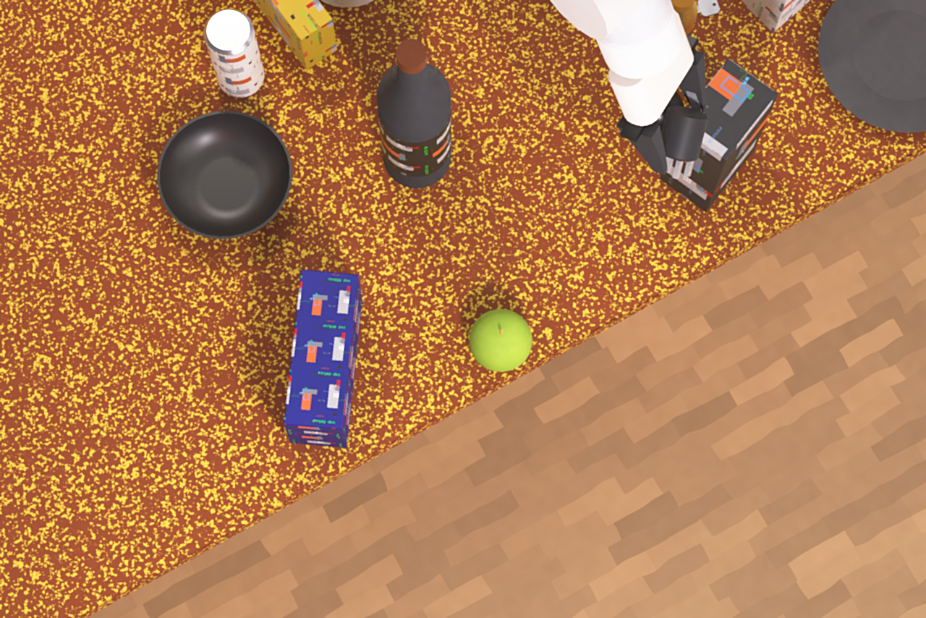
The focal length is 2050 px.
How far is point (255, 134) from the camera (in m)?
2.263
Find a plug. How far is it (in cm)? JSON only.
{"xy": [683, 137], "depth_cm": 188.1}
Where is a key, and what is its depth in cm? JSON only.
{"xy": [707, 7], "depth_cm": 231.9}
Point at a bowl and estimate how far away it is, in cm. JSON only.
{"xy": [224, 174], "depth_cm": 226.4}
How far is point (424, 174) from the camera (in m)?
2.221
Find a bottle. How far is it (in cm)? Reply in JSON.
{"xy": [414, 119], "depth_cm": 207.2}
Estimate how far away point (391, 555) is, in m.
2.868
